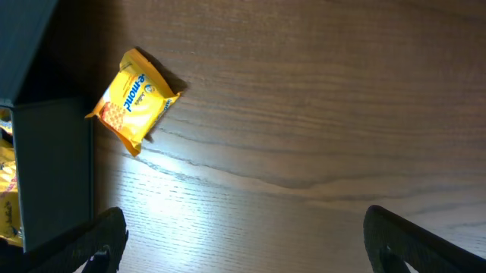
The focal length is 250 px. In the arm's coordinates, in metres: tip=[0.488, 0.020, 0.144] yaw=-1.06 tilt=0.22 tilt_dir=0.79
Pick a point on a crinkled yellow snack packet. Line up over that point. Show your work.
Crinkled yellow snack packet: at (139, 97)
Spot straight below the gripper: (251, 137)
Error right in the image: about -0.098 m
Error up in the image: about 0.040 m
Image right, in the arm's axes = (cos(yaw), sin(yaw)) = (cos(-1.06), sin(-1.06)) = (0.489, -0.872)
Image up, in the arm's axes = (-sin(yaw), cos(yaw)) = (0.872, 0.489)
Move = error right * image right + error up * image up = -0.098 * (0.489, -0.872) + 0.040 * (0.872, 0.489) = (-0.013, 0.105) m
New position = tip + move = (0.488, 0.020) + (-0.013, 0.105) = (0.475, 0.125) m
Distance to move = sqrt((-0.013)^2 + 0.105^2) = 0.106 m
Lined up before moving (within 0.02 m)? 0.106 >= 0.02, so no
